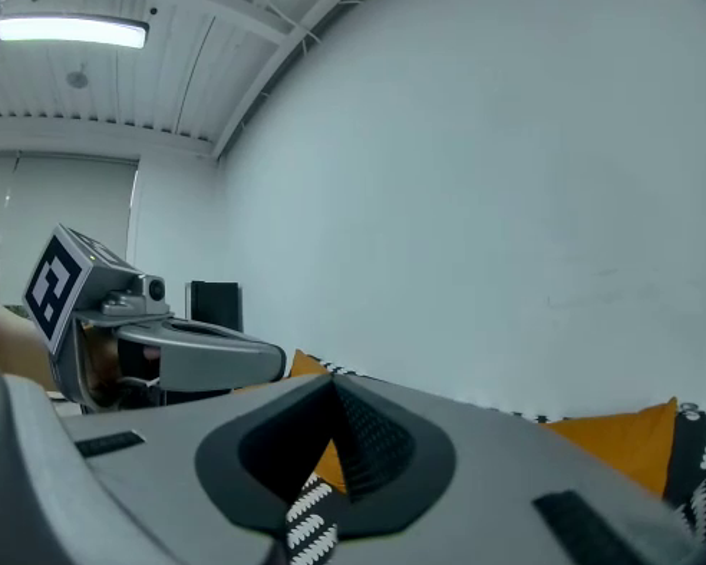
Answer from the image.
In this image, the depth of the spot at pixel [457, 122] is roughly 56 centimeters.
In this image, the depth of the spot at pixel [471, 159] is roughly 55 centimeters.
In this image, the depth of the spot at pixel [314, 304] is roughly 108 centimeters.
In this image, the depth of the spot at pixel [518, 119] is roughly 43 centimeters.
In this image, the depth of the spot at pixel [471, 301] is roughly 58 centimeters.
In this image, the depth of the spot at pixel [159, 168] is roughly 206 centimeters.
